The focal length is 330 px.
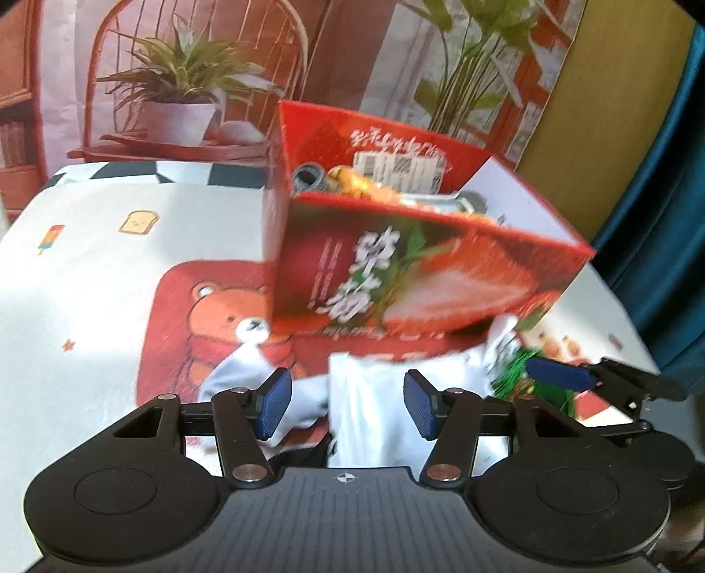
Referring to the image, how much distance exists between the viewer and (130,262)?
0.26m

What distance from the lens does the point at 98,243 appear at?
0.26 meters

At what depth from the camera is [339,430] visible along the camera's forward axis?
0.18 m

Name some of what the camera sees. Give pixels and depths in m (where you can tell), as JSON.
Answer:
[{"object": "grey roll", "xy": [311, 176], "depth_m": 0.306}, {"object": "red strawberry-print box", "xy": [397, 265], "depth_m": 0.217}, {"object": "blue curtain", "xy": [661, 176]}, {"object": "white soft cloth", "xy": [370, 397], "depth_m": 0.197}, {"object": "chair", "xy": [176, 153], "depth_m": 0.505}]

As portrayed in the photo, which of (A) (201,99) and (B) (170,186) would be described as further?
(A) (201,99)

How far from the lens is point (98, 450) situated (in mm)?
53

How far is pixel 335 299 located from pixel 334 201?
79 millimetres

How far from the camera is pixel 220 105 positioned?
1.521 feet

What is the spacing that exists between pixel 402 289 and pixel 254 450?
0.606 feet

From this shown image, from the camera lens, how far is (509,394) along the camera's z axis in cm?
25.1

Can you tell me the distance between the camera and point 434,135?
1.210 ft

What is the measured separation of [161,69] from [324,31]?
27.7cm

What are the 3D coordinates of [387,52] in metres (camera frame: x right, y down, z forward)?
(0.066, -0.412, 0.447)

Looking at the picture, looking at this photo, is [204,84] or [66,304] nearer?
[66,304]

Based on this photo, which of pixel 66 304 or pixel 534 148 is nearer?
pixel 66 304

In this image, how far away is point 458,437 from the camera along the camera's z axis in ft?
0.24

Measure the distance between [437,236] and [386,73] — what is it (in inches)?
17.44

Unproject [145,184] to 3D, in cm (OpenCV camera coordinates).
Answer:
(-26.4, -14.4, 35.2)
